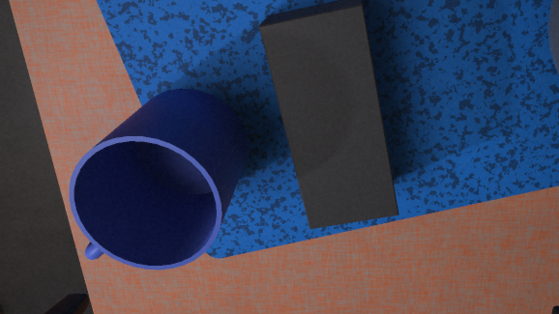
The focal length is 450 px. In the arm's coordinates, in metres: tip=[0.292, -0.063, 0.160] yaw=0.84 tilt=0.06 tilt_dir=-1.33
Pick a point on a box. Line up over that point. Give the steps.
Box: at (331, 111)
Spot straight below the gripper: (325, 88)
Error right in the picture ≈ 0.004 m
Error up in the picture ≈ -0.015 m
Picture right, in the arm's axes = (cos(yaw), sin(yaw)) = (cos(0.84), sin(0.84)) = (0.667, 0.745)
Picture up, in the arm's axes = (-sin(yaw), cos(yaw)) = (-0.745, 0.667)
Move = error right × picture right + error up × picture up = 0.004 × (0.667, 0.745) + (-0.015) × (-0.745, 0.667) = (0.014, -0.007) m
Goal = tip + move = (0.292, -0.063) + (0.014, -0.007) = (0.306, -0.070) m
Length of the move = √(0.014² + (-0.007)²) = 0.016 m
Lined up before the move (within 0.02 m)? 0.016 < 0.02, so yes
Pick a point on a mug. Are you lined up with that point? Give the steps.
Mug: at (158, 185)
Spot straight below the gripper: (325, 88)
Error right in the picture ≈ -0.126 m
Error up in the picture ≈ -0.095 m
Picture right, in the arm's axes = (cos(yaw), sin(yaw)) = (cos(0.84), sin(0.84)) = (0.667, 0.745)
Picture up, in the arm's axes = (-sin(yaw), cos(yaw)) = (-0.745, 0.667)
Move = error right × picture right + error up × picture up = -0.126 × (0.667, 0.745) + (-0.095) × (-0.745, 0.667) = (-0.013, -0.157) m
Goal = tip + move = (0.292, -0.063) + (-0.013, -0.157) = (0.279, -0.220) m
Length of the move = √((-0.013)² + (-0.157)²) = 0.158 m
Lined up (within 0.02 m)? 0.158 ≥ 0.02, so no
